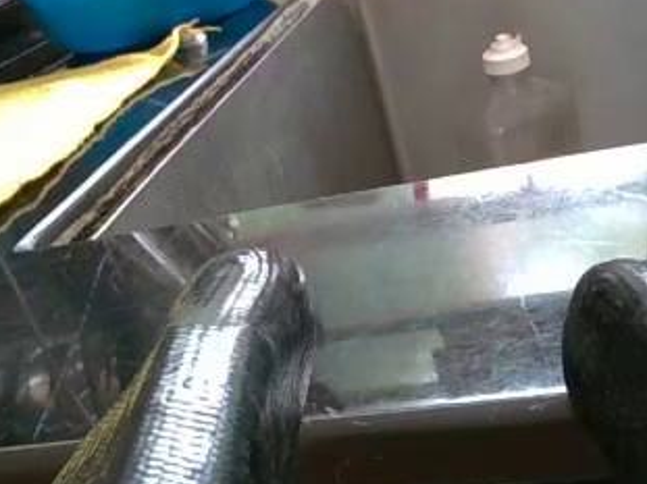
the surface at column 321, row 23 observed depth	50.1 cm.
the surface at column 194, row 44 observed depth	42.1 cm.
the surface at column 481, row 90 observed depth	52.6 cm.
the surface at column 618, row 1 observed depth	53.9 cm.
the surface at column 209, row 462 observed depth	6.2 cm.
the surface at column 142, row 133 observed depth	31.2 cm.
